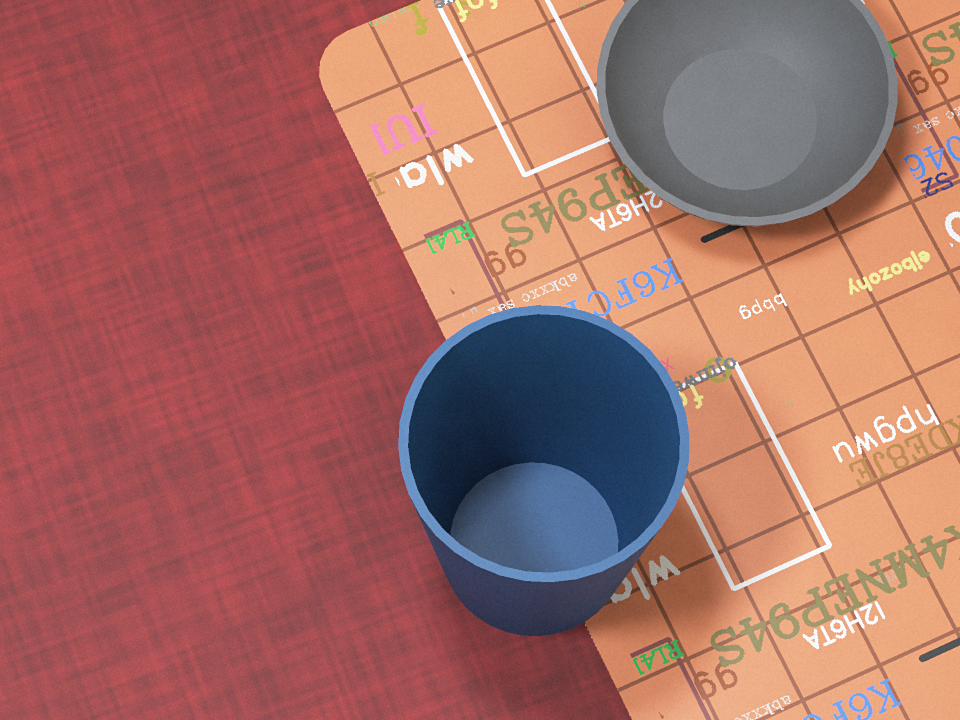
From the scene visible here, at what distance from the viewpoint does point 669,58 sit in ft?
4.05

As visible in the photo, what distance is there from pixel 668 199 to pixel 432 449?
0.13 m

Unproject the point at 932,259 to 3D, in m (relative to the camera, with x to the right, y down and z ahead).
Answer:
(0.157, -0.035, 1.218)

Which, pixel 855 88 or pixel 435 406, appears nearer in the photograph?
pixel 435 406

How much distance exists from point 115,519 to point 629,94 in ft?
0.76

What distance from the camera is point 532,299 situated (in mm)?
1211

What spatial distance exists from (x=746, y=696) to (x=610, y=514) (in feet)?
0.25

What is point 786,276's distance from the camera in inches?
47.85

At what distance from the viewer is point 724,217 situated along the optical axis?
118.7 centimetres

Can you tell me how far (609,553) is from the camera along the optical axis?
1.18 metres

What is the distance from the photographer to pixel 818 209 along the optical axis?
1.19 m

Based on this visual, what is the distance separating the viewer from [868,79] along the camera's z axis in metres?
1.22

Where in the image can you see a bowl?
[747,103]

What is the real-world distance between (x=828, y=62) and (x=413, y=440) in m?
0.24

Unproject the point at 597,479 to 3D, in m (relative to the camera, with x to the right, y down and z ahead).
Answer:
(0.039, 0.040, 1.178)

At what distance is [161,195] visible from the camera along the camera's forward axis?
4.013 ft

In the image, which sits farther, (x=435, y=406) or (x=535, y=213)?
(x=535, y=213)
